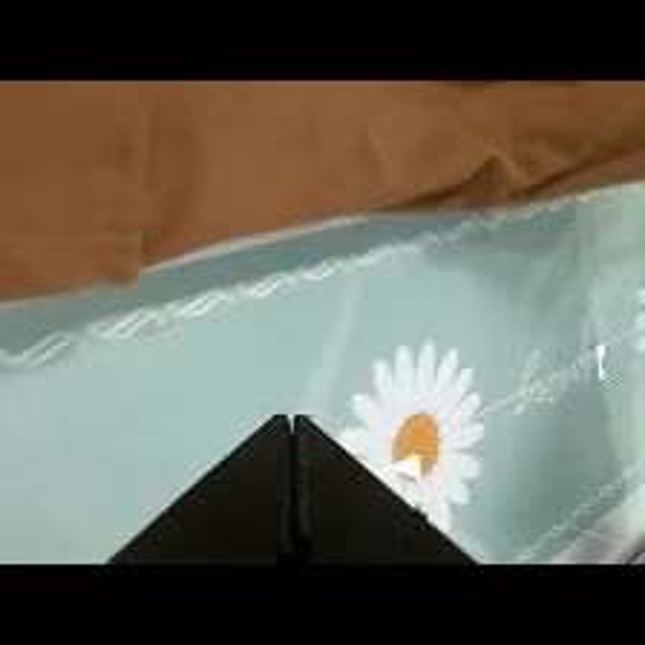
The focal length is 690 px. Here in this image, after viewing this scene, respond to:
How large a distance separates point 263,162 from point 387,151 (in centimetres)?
8.1

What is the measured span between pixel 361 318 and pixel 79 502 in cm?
17.0

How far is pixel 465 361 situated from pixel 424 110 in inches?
5.91

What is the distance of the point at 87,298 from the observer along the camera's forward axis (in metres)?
0.28

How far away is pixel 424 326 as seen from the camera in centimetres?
40.0

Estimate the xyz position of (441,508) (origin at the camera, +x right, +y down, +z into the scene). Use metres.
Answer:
(0.086, 0.106, 0.419)

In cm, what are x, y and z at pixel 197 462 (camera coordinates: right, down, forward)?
(-4.6, 5.8, 31.1)

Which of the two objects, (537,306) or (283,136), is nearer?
(283,136)

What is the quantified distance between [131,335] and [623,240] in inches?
16.08

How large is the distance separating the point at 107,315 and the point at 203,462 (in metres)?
0.08

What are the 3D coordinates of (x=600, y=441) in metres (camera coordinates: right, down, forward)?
(0.229, 0.083, 0.529)

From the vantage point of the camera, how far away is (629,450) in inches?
21.95

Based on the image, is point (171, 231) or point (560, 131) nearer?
point (171, 231)

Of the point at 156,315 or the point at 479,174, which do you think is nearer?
the point at 156,315

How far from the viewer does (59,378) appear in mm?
271

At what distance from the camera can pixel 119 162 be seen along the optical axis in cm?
28.0

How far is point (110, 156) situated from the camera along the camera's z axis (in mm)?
278

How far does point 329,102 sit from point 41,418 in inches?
7.93

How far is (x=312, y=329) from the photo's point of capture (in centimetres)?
34.9

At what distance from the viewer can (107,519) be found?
286 millimetres

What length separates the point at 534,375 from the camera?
47.0 centimetres
